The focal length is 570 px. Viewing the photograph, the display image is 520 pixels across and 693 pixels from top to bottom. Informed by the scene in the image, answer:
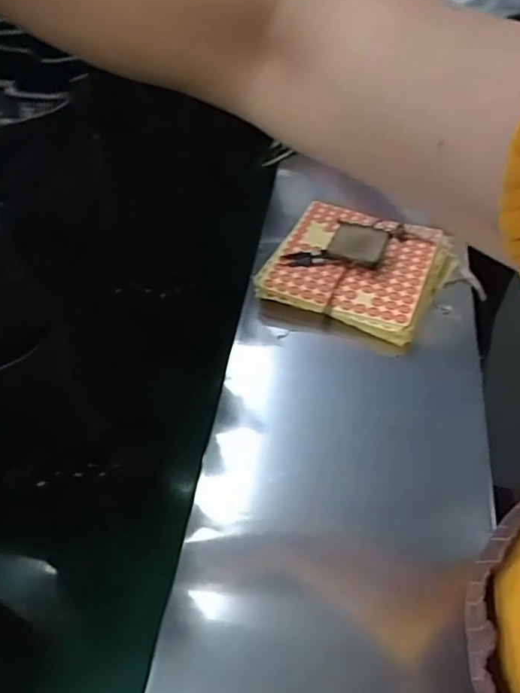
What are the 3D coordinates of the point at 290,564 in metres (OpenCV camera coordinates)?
(0.043, 0.307, 0.786)

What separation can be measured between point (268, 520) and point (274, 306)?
338 millimetres

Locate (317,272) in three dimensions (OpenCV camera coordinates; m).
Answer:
(0.062, -0.079, 0.622)

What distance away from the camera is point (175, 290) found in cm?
54.8

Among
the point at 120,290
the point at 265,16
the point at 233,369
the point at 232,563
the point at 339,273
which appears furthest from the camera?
the point at 233,369

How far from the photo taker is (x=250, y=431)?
0.840m

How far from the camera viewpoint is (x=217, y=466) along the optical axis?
804 mm

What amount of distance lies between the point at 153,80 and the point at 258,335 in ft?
2.106

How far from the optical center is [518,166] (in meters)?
0.234

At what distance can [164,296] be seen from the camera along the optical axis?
1.780 feet

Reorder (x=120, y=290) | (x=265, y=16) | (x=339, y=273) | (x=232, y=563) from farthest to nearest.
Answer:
1. (x=232, y=563)
2. (x=339, y=273)
3. (x=120, y=290)
4. (x=265, y=16)

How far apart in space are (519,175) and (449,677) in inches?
16.26

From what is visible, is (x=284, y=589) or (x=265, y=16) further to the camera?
(x=284, y=589)

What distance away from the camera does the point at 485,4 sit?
0.994m

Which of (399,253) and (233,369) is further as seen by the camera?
(233,369)

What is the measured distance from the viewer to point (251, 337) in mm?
938

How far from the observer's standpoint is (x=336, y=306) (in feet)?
1.950

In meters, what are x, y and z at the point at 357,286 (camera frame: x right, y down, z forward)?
(0.102, -0.063, 0.611)

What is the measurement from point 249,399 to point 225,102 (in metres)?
0.700

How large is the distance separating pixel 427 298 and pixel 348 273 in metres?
0.087

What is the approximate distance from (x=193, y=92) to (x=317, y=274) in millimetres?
326

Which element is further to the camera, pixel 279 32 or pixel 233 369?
pixel 233 369

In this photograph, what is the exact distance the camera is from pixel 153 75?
305 mm
